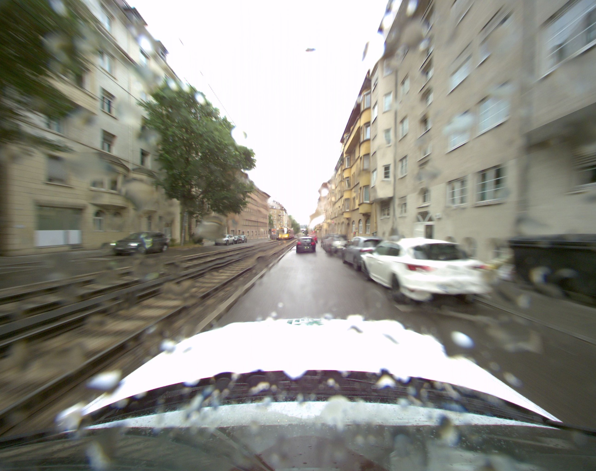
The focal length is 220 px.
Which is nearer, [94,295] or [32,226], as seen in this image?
[94,295]

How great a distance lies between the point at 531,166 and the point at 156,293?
11248 mm

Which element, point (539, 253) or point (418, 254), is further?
point (539, 253)

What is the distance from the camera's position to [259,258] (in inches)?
619

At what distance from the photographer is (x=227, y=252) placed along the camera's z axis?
19.8 meters

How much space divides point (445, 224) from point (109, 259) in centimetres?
1850

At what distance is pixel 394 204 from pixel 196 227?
1161 inches

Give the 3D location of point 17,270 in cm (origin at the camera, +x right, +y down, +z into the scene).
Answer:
(-1173, 147, 919)

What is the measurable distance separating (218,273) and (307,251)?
10370 mm

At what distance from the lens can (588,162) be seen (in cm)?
529

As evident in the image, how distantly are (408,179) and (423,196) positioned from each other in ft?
5.61

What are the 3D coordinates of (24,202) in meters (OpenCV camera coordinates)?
(-16.01, -1.80, 12.88)

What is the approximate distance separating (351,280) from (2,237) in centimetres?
1904

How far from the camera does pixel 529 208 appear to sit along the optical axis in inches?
263

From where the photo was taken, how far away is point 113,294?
551 cm

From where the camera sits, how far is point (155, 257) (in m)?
14.9

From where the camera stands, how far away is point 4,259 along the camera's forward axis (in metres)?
12.1

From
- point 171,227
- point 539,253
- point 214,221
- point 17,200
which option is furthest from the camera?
point 214,221

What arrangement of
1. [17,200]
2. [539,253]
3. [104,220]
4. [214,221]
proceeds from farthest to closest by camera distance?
[214,221], [104,220], [17,200], [539,253]

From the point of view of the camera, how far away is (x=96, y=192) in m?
17.1

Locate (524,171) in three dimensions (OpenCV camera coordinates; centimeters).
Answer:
(678, -187, 679)

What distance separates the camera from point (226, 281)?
7.81m
